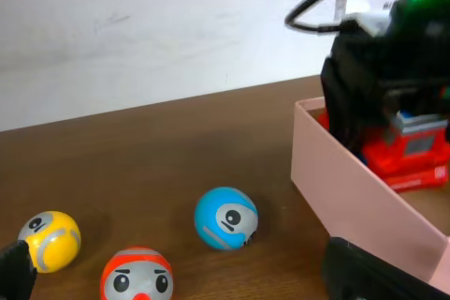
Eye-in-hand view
Which direction, right or left in the image, do you nudge the yellow ball located at (50,232) to move it nearer the blue ball located at (226,216)?
Answer:
right
To extend this photo's scene beyond the yellow ball located at (50,232), continuing away from the gripper, should I add canvas on the right or left edge?
Answer:
left
